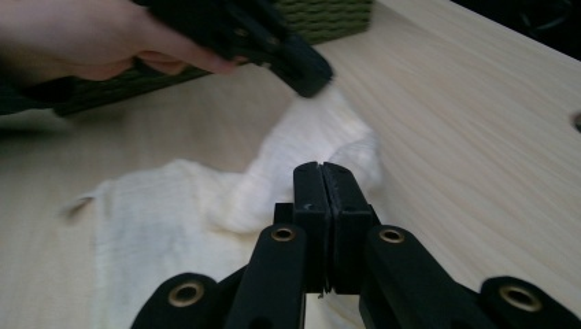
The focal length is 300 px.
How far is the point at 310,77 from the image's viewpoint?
0.639 feet

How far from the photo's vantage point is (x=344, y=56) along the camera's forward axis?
0.351 m

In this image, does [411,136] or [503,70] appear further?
[503,70]

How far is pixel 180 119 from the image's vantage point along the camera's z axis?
293 mm

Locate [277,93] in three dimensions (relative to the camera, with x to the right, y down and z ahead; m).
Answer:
(-0.013, -0.073, 0.311)

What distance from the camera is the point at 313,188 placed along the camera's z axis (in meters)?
0.088

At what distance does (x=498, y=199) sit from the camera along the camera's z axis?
21.8cm

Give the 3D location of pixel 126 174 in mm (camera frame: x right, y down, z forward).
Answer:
(-137, 9, 249)

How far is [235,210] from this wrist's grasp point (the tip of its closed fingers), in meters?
0.101

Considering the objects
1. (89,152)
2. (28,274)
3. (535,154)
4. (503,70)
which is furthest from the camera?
(503,70)

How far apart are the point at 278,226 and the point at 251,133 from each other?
20.9 cm

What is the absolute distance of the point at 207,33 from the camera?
0.162 meters

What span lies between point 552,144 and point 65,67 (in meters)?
0.390

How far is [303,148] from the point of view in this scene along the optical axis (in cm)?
19.2

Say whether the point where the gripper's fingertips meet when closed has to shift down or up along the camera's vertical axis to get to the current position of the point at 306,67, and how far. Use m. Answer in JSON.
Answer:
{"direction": "up", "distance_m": 0.068}

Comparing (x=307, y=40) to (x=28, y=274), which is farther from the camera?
(x=307, y=40)

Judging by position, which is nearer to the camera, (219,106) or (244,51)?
(244,51)

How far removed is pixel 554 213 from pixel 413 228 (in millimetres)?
101

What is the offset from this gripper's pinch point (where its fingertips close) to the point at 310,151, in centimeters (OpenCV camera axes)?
(0.4, -1.5, 7.9)

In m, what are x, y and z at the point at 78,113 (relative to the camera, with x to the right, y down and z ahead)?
(-0.223, -0.054, 0.312)

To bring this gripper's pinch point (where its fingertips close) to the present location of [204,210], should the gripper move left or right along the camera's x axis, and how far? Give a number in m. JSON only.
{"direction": "left", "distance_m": 0.073}

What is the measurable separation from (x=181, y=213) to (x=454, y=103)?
10.52 inches

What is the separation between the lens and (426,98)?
295 mm

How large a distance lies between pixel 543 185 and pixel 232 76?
304 millimetres

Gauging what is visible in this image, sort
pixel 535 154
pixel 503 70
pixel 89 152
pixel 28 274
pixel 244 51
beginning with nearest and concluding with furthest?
pixel 244 51 → pixel 28 274 → pixel 535 154 → pixel 89 152 → pixel 503 70

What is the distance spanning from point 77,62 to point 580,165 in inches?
15.08

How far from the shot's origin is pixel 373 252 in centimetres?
6.5
